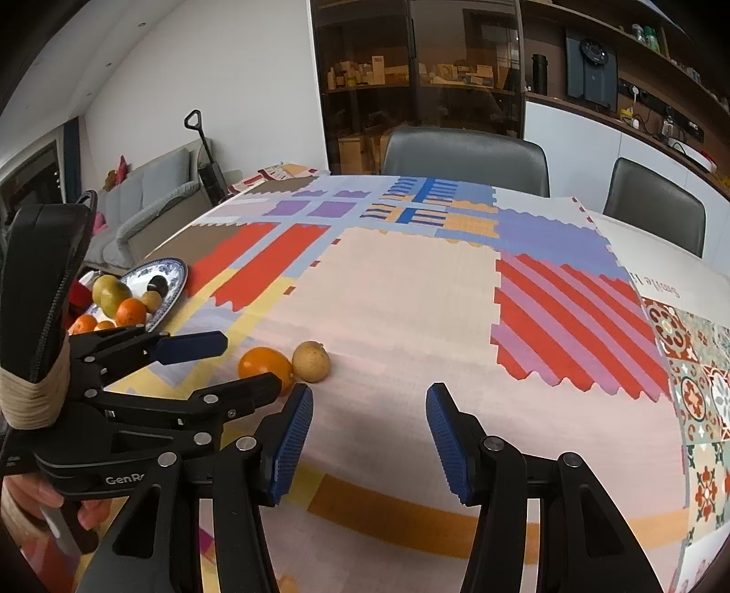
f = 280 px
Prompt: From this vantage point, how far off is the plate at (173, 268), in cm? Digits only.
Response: 30.9

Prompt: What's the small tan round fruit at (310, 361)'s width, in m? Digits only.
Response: 0.024

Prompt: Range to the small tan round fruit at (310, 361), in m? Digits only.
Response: 0.174

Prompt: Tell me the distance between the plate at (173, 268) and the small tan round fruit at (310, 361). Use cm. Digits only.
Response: 27.9

